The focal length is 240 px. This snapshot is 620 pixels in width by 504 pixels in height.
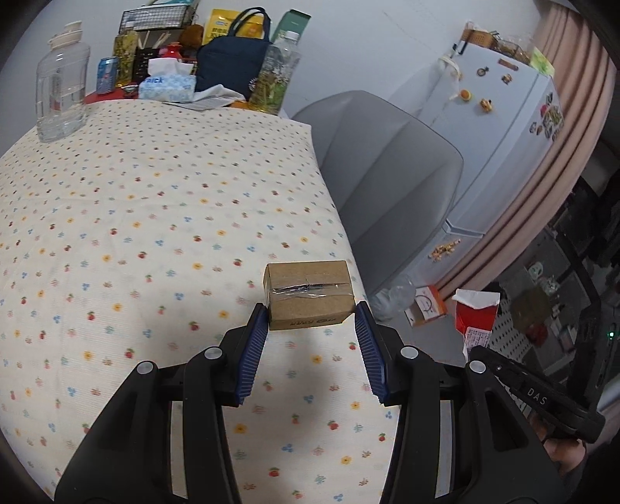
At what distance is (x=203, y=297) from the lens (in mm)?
173

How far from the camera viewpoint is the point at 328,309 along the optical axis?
118 mm

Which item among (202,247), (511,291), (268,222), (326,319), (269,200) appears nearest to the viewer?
(326,319)

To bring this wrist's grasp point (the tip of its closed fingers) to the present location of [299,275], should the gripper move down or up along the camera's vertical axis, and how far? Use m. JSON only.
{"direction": "up", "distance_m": 0.020}

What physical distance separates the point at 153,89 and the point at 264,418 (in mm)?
608

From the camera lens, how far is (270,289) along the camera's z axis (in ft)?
0.385

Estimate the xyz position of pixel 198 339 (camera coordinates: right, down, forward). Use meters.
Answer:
(-0.080, 0.065, 0.149)

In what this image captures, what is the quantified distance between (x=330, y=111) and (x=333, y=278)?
0.581 metres

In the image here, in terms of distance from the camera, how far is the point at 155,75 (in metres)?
0.350

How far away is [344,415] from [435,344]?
1.342 metres

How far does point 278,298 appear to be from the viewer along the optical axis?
4.56 inches

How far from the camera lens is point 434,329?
1.266 metres

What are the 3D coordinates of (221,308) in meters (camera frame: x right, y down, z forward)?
(-0.069, 0.047, 0.173)

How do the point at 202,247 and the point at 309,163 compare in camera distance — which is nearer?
the point at 202,247

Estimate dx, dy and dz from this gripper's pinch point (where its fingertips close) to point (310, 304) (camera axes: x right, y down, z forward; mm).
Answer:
(1, -6, -13)

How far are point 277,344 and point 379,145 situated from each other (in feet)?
1.807

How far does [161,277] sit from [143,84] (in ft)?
1.613

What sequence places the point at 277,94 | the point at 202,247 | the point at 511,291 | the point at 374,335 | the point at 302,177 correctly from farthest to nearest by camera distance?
the point at 511,291
the point at 277,94
the point at 302,177
the point at 202,247
the point at 374,335

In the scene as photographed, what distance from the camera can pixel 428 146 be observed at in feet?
1.577

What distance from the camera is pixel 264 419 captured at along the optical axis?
12.8 cm

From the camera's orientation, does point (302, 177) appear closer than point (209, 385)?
No

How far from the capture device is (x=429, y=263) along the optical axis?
1.094 meters

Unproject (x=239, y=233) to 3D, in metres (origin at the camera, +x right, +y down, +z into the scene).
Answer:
(-0.071, -0.015, 0.232)

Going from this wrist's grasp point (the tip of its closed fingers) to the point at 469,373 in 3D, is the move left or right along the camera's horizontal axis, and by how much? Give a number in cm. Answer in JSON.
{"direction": "right", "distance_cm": 5.4}

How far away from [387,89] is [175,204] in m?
1.105

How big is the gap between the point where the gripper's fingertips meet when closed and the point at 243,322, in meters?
0.070

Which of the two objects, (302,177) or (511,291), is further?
(511,291)
